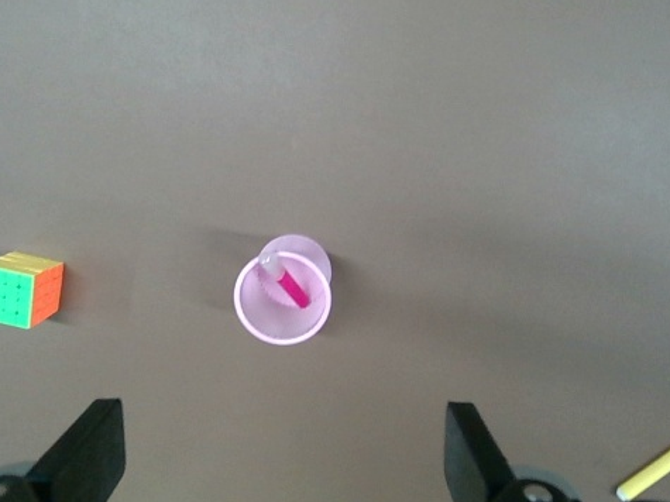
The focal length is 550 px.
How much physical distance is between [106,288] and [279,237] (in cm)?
20.9

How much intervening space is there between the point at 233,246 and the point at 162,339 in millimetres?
139

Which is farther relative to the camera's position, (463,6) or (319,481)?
(319,481)

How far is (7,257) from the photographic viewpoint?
590 millimetres

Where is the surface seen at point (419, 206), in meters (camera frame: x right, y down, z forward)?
(0.089, -0.047, 0.578)

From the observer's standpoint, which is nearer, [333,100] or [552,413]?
[333,100]

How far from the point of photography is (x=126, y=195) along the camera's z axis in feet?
1.931

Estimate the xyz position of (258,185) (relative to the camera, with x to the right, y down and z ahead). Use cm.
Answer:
(-8.2, -7.0, 58.0)

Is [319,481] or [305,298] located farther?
[319,481]

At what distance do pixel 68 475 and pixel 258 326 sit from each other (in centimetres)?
40.4

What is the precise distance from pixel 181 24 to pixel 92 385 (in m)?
0.422

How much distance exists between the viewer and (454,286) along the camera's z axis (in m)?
0.595

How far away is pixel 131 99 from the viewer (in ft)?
1.855

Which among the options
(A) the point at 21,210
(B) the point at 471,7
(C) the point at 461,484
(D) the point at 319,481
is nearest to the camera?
(C) the point at 461,484

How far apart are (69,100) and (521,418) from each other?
1.987ft

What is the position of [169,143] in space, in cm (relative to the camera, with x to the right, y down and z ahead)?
(-17.6, -11.5, 57.4)

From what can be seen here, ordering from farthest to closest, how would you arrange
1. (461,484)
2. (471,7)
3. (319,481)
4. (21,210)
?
(319,481), (21,210), (471,7), (461,484)

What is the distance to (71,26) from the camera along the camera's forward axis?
0.551 m

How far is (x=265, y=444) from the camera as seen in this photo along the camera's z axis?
25.46 inches

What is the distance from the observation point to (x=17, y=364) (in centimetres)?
63.8

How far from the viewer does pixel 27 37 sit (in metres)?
0.555

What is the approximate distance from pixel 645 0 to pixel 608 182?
178 mm

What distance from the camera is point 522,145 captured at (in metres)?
0.560
